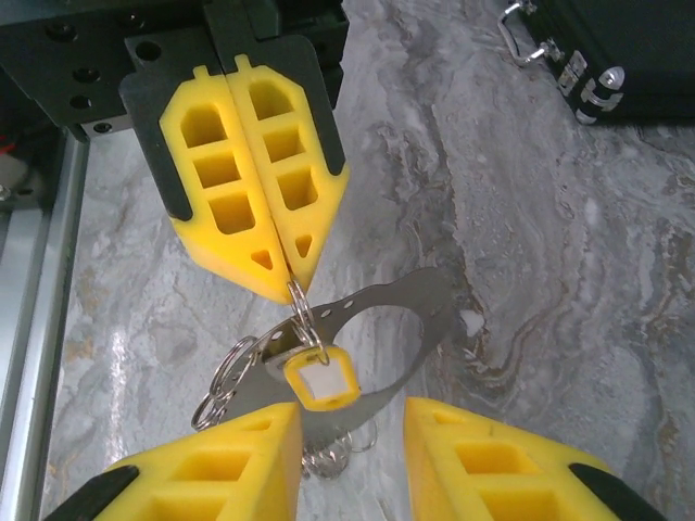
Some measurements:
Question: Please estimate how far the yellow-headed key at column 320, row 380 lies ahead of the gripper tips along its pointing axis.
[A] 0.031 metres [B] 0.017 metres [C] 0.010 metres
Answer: A

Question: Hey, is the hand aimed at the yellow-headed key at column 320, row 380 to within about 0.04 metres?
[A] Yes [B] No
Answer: A

